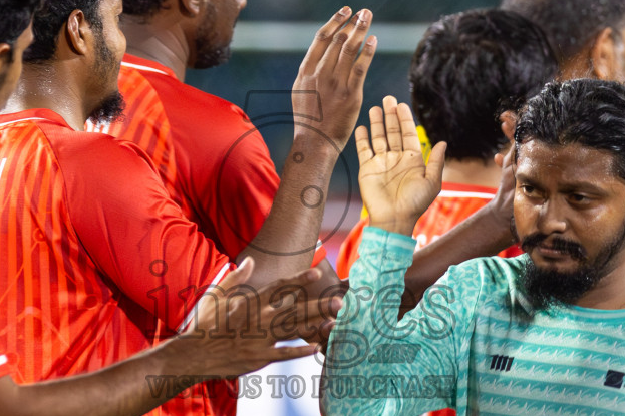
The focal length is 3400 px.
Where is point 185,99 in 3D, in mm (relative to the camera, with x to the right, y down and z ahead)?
(-262, -222, 6979)

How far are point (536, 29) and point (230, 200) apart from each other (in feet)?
4.36

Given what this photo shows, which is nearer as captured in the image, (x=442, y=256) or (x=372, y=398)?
(x=372, y=398)

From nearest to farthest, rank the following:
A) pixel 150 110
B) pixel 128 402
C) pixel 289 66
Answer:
pixel 128 402 < pixel 150 110 < pixel 289 66

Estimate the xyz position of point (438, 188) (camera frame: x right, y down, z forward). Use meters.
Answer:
(0.24, -0.04, 6.35)

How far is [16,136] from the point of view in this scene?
6367 mm

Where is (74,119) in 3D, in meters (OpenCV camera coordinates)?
(-0.46, -0.17, 6.51)

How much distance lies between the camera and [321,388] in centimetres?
601

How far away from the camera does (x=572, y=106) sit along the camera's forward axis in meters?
5.94

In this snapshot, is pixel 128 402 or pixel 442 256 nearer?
pixel 128 402

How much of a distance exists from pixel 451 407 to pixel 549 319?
426mm

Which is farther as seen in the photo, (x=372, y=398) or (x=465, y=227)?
(x=465, y=227)

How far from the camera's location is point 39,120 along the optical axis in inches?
251

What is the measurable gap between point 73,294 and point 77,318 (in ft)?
0.15

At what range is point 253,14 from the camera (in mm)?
26813

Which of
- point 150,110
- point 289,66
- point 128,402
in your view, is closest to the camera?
point 128,402

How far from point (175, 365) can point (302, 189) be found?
0.84 m

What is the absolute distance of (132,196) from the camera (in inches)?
240

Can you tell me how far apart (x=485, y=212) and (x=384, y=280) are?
3.81ft

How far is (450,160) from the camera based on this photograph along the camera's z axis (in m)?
7.67

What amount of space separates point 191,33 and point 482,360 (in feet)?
5.92

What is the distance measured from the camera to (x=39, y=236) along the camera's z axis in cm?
626

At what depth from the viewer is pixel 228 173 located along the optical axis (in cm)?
686
